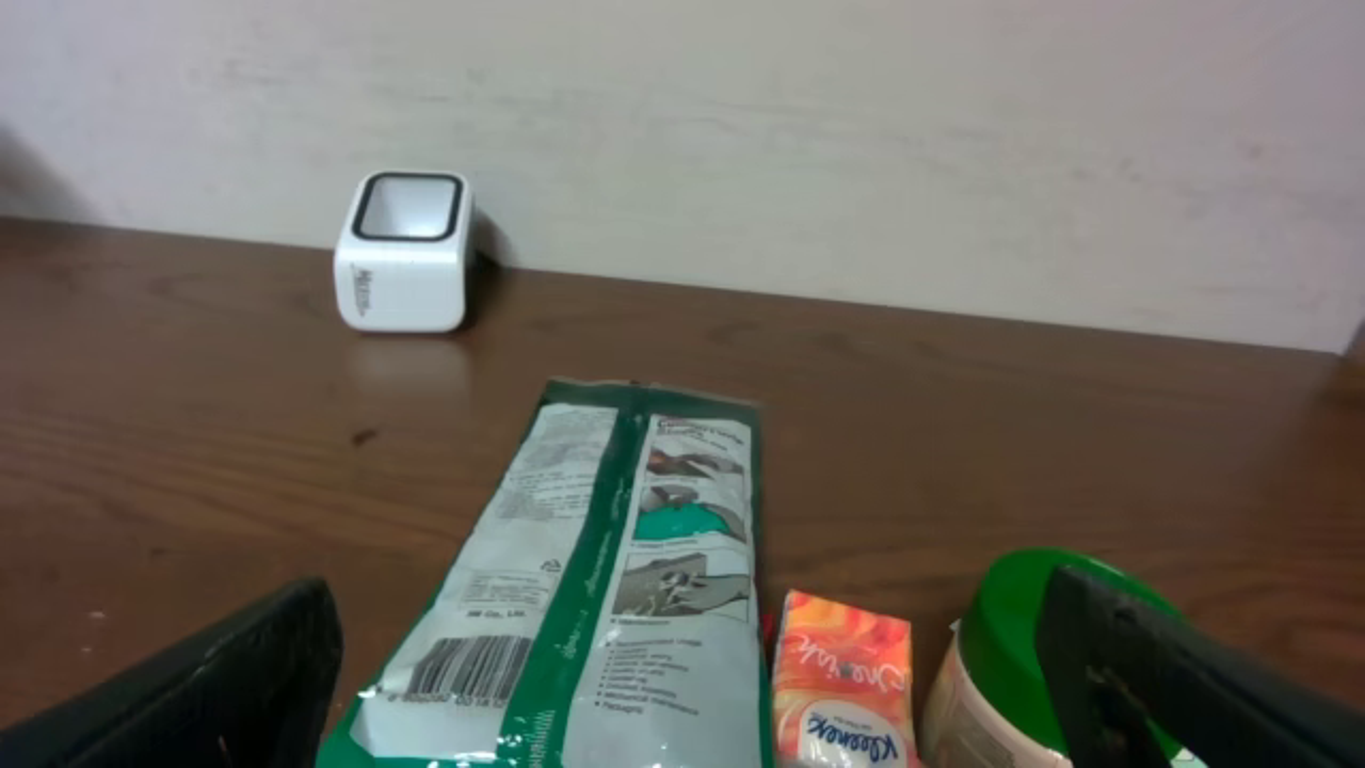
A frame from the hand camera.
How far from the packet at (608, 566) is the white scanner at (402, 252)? 30.6 cm.
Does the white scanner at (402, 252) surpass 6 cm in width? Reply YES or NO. YES.
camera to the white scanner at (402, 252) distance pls 48.3 cm.
